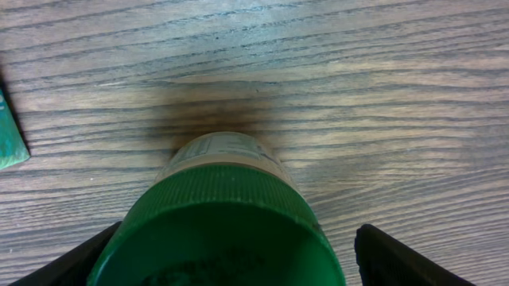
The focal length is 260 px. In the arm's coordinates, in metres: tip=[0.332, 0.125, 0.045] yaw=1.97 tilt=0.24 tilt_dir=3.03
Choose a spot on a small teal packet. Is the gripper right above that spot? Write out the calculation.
Small teal packet: pixel (14, 154)
Spot straight below the gripper: (241, 183)
Error right in the picture ≈ -0.109 m
Error up in the picture ≈ 0.021 m
Picture right, in the arm's axes = (cos(yaw), sin(yaw)) = (cos(1.97), sin(1.97)) = (-0.389, 0.921)
Picture up, in the arm's axes = (-sin(yaw), cos(yaw)) = (-0.921, -0.389)
Move = error right × picture right + error up × picture up = -0.109 × (-0.389, 0.921) + 0.021 × (-0.921, -0.389) = (0.023, -0.109) m
Target = tip + move = (0.332, 0.125) + (0.023, -0.109) = (0.355, 0.016) m
Length of the move = √(0.023² + (-0.109)²) = 0.111 m
Lined up (within 0.02 m)? 0.111 ≥ 0.02, so no
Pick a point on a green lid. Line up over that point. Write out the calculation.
Green lid: pixel (219, 229)
Spot straight below the gripper: (241, 183)
Error right in the picture ≈ -0.011 m
Error up in the picture ≈ 0.021 m, ignoring height (the point only appears below the landing spot because of the viewpoint)
Picture right, in the arm's axes = (cos(yaw), sin(yaw)) = (cos(1.97), sin(1.97)) = (-0.389, 0.921)
Picture up, in the arm's axes = (-sin(yaw), cos(yaw)) = (-0.921, -0.389)
Move = error right × picture right + error up × picture up = -0.011 × (-0.389, 0.921) + 0.021 × (-0.921, -0.389) = (-0.015, -0.018) m
Target = tip + move = (0.332, 0.125) + (-0.015, -0.018) = (0.317, 0.107) m
Length of the move = √((-0.015)² + (-0.018)²) = 0.023 m
Lined up before the move (within 0.02 m)? 0.023 ≥ 0.02, so no
